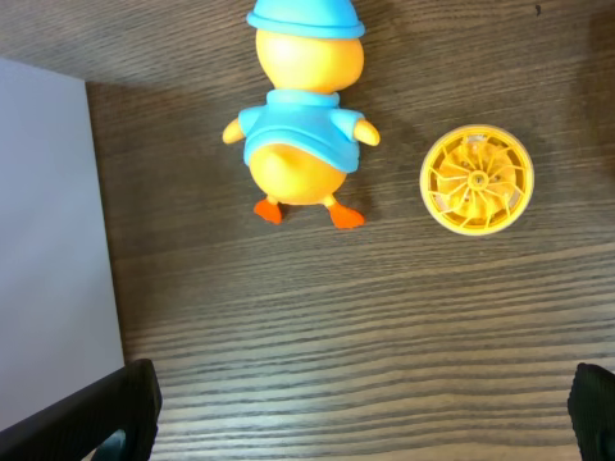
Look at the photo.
Operator: On a mirror-reversed display of this view, which side of the duck seen at x=304, y=135 would the yellow disc seen at x=478, y=168 show up on, left or right?
Robot: left
Operator: After a horizontal flip of the image, would the duck seen at x=304, y=135 sit on the right side of the yellow disc seen at x=478, y=168?
Robot: yes
